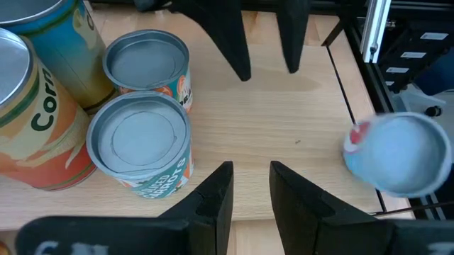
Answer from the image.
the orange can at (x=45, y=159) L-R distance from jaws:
12cm left.
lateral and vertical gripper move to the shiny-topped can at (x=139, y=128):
7cm left / 0cm up.
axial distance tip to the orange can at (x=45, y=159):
3cm.
